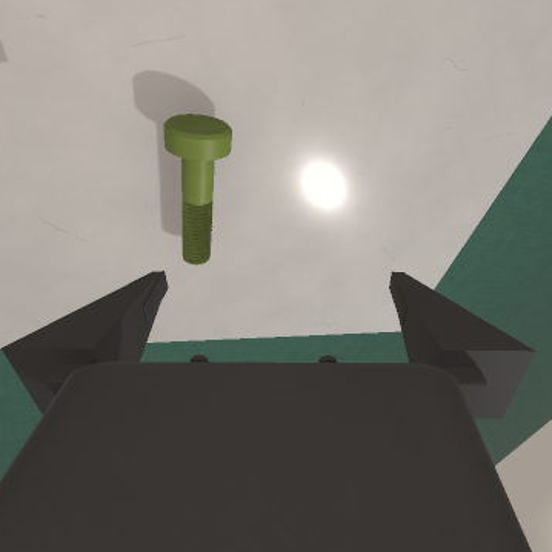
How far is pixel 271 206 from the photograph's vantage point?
10.43 inches

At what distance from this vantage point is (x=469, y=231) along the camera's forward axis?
0.343 meters

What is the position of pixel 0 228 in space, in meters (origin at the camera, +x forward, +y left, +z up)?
(0.229, 0.172, 0.034)

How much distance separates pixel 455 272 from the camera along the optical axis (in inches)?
67.45

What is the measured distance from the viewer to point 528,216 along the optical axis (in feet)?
5.097

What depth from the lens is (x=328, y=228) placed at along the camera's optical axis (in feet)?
0.964

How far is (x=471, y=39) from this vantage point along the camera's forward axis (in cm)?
20.8

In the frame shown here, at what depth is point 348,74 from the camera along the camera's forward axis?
207mm

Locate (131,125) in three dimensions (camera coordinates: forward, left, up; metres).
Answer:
(0.202, 0.085, 0.092)

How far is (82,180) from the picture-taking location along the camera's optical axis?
0.219 m

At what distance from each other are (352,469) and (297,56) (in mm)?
210
